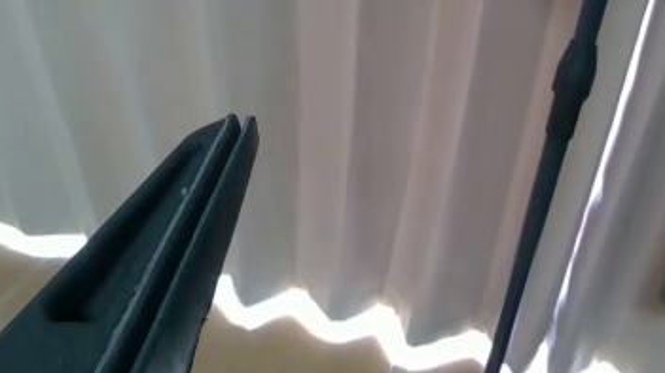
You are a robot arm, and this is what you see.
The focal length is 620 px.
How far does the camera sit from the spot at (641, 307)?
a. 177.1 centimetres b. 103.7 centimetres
b
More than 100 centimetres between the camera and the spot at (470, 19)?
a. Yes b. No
b
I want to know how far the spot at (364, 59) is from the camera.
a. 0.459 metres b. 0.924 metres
b
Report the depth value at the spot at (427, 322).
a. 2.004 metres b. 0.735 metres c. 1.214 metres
c
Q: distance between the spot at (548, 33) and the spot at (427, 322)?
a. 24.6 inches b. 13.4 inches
a
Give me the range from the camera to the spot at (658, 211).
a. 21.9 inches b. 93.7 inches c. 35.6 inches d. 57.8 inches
c
